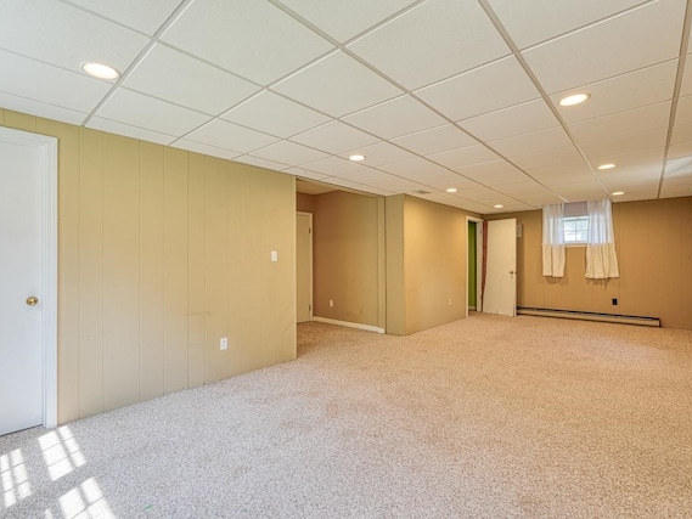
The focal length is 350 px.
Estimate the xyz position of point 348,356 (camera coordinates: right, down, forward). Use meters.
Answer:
(0.03, 1.22, 4.33)

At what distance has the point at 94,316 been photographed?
8.98 ft

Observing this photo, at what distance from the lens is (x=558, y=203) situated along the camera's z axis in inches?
253

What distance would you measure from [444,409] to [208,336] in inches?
90.5

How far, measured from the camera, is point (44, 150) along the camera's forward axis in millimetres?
2544

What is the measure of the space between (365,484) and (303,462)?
420 millimetres

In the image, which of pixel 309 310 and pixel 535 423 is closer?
pixel 535 423

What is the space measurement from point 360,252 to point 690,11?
4.77m

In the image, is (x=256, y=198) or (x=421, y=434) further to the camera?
(x=256, y=198)

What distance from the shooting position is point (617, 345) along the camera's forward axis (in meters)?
4.80

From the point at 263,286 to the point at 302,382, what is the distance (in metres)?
1.15

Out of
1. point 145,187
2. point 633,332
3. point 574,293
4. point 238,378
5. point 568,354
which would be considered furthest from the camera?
point 574,293

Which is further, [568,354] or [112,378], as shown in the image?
[568,354]

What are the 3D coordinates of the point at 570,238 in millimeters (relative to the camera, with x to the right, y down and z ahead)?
(4428, -407, 6759)

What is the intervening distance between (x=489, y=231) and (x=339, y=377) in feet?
18.3

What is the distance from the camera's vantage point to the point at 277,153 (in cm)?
331

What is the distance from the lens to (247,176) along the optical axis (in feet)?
12.2

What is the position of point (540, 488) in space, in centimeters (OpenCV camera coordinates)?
(106, 124, 187)

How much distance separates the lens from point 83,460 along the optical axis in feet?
7.02

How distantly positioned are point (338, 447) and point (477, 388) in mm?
1646

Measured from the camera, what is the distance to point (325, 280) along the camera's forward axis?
21.3 ft

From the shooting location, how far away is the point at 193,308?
331 cm

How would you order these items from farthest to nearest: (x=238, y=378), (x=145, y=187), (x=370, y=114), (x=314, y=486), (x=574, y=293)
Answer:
(x=574, y=293), (x=238, y=378), (x=145, y=187), (x=370, y=114), (x=314, y=486)
